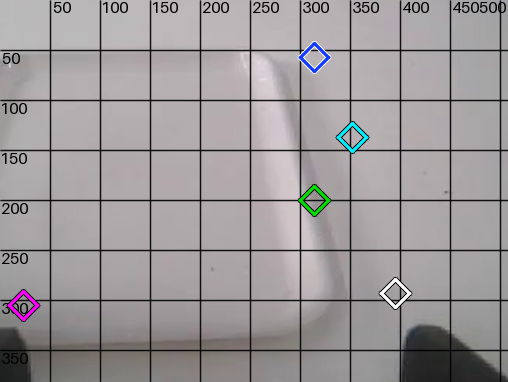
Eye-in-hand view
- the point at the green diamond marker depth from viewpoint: 39.7 cm.
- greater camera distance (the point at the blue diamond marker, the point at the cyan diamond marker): The point at the blue diamond marker.
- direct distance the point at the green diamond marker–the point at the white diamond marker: 7.1 cm.
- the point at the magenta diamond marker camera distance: 32.9 cm.
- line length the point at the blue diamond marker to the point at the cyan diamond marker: 10.4 cm.
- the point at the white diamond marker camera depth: 34.8 cm.
